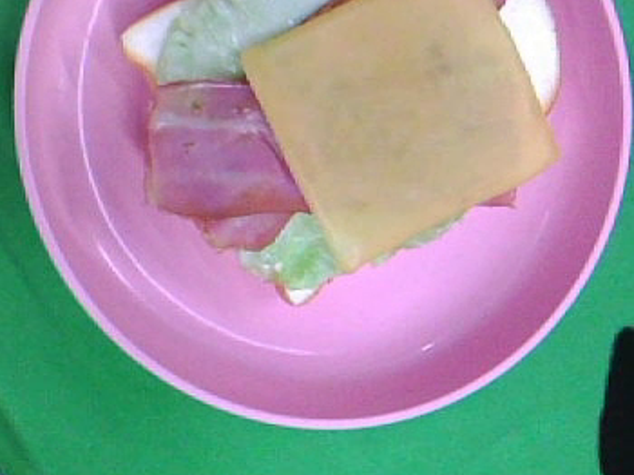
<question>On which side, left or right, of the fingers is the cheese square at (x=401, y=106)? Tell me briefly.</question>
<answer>That's right.</answer>
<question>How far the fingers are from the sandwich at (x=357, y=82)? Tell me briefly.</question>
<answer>That's about 185 mm.</answer>
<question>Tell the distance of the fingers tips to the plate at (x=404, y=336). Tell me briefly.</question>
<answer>It measures 214 mm.</answer>
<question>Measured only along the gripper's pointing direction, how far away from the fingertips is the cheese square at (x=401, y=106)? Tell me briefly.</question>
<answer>180 mm more.</answer>
